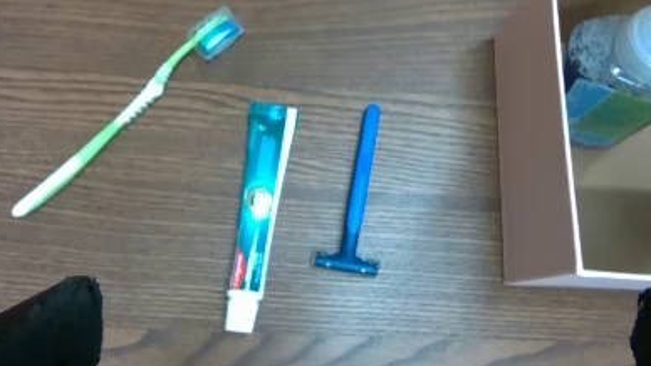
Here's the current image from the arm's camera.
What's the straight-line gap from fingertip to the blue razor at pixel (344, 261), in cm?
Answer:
~25.3 cm.
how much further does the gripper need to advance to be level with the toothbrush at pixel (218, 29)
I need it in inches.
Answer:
~11.7 in.
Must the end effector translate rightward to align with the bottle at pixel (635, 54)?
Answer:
Yes.
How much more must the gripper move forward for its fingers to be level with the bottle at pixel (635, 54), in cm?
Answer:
~20.5 cm.
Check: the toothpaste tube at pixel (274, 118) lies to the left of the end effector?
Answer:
Yes.
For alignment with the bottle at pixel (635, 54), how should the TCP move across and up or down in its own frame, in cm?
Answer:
Right by 14.2 cm, down by 2.8 cm.
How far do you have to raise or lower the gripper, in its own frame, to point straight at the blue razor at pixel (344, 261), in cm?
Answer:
Down by 16.1 cm.
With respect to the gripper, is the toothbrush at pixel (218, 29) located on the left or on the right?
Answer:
Left.
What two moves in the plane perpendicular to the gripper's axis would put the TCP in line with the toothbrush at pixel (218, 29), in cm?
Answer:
Left by 10.7 cm, down by 4.4 cm.
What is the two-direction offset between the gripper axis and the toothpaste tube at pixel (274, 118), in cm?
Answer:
Left by 6.6 cm, down by 9.5 cm.
